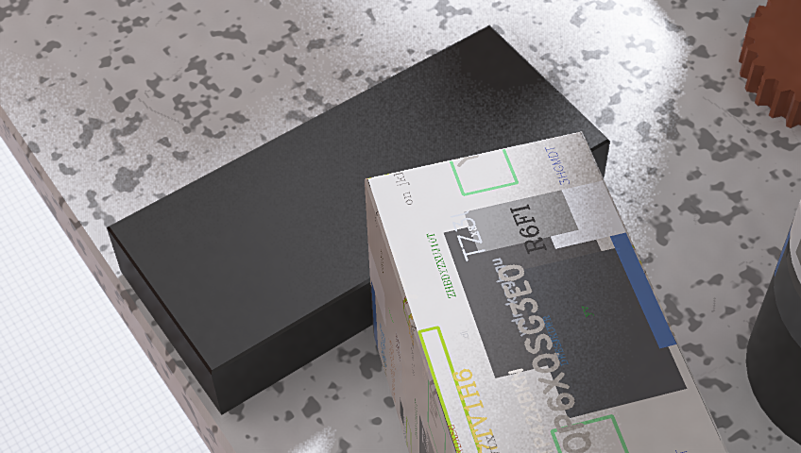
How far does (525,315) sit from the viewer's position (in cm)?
31.9

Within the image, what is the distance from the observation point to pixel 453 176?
344mm

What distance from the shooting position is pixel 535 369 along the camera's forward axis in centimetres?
31.0

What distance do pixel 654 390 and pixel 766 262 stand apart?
13.0 cm

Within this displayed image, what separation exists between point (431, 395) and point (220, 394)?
9.1 cm

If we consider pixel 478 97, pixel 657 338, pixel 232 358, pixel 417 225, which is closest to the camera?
pixel 657 338

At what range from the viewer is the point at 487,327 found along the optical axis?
317 millimetres

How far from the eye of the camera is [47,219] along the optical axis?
60.23 inches

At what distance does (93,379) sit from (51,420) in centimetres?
6.0

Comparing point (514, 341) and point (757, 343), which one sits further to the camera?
point (757, 343)

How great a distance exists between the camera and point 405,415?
371 millimetres

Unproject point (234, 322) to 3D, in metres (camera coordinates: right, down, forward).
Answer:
(-0.047, 0.027, 0.381)

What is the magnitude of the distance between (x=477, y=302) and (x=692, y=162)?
151 mm

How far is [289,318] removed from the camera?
381 millimetres

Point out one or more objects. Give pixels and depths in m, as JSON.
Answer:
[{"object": "box", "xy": [298, 213], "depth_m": 0.403}]

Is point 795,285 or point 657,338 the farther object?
point 795,285

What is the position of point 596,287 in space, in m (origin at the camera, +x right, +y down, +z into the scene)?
(0.047, 0.015, 0.323)

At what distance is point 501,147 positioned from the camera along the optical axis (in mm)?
417
